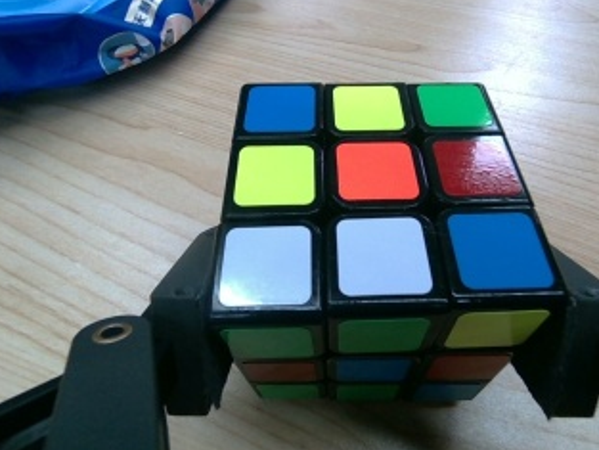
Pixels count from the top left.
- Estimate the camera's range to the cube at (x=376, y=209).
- 2.7 inches
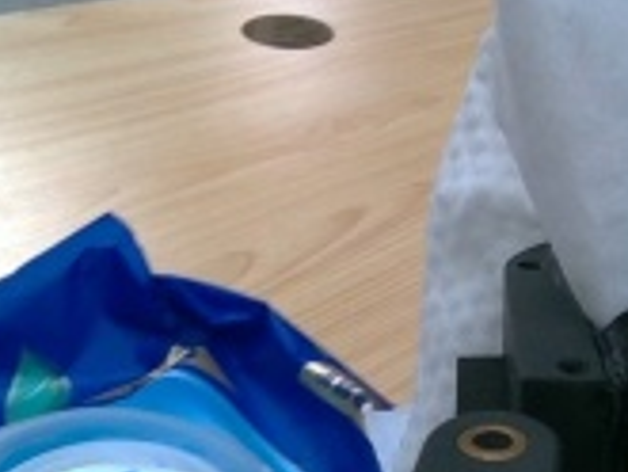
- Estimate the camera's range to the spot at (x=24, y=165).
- 13.7 inches
